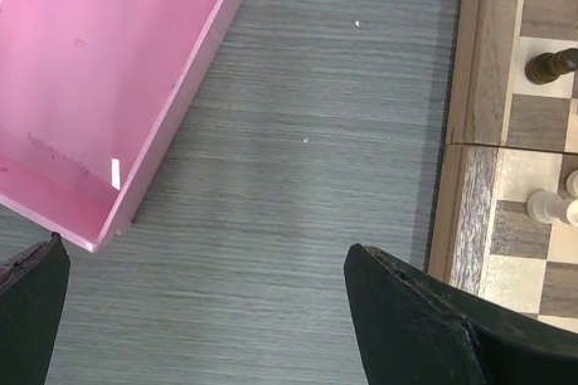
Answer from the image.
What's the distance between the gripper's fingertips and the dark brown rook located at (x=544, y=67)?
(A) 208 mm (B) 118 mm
(A)
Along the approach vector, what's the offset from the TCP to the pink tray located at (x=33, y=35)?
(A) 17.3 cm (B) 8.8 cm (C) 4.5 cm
(A)
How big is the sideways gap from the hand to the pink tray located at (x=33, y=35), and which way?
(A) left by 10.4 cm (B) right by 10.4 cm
(A)
